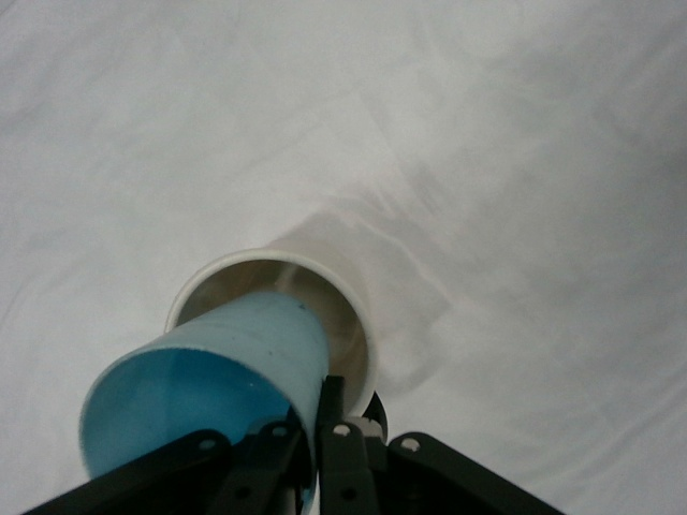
**What's the as-the-crow-flies distance from the spot at pixel (201, 50) to the cup near (204, 392)? (Unit: centimetres)**
19.9

**depth of the cup near (204, 392)
(Unit: centimetres)**
19.0

**How far is the spot at pixel (432, 96) from where the picture was taken? (Unit: centimetres)**
24.8

**Estimate, in the real 3D scene, the distance from the spot at pixel (183, 165) to the spot at pixel (111, 96). (Unit: centimetres)**
6.2

**Find the depth of the spot at pixel (513, 312). (Unit: centimetres)**
25.5

